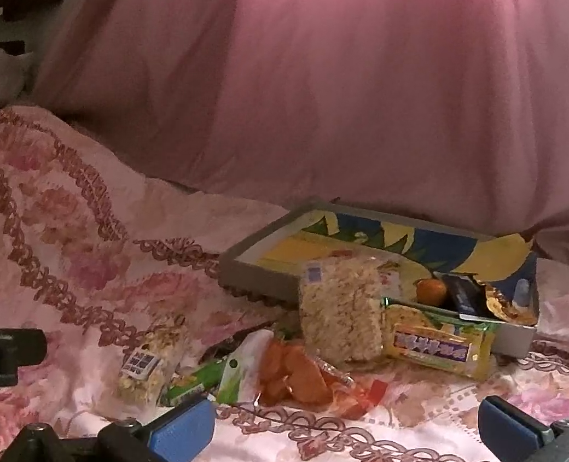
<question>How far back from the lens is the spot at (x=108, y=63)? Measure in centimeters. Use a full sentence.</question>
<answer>The camera is separated from the spot at (x=108, y=63) by 89.1 centimeters.</answer>
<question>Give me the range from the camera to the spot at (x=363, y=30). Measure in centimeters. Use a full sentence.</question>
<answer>In camera coordinates, the spot at (x=363, y=30) has a depth of 71.2 centimeters.</answer>
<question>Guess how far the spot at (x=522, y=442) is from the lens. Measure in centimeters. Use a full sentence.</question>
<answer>The spot at (x=522, y=442) is at a depth of 8.1 centimeters.</answer>
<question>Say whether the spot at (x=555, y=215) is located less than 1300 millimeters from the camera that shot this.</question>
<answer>yes</answer>
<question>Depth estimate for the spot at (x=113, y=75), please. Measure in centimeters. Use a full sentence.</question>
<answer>Seen from the camera, the spot at (x=113, y=75) lies at a depth of 91.2 centimeters.</answer>
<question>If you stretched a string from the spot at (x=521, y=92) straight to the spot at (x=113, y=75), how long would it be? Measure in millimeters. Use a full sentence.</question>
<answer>The segment joining the spot at (x=521, y=92) and the spot at (x=113, y=75) has a length of 887 millimeters.</answer>
